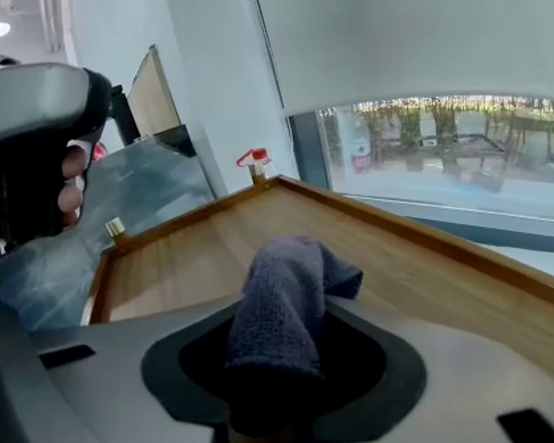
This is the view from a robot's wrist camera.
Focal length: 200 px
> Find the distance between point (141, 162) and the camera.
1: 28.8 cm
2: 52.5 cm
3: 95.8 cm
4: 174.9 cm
1
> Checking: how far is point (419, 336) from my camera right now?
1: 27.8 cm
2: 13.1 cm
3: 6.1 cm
3
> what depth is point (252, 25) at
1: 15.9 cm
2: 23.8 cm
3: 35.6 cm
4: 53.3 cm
3
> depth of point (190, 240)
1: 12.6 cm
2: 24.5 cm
2
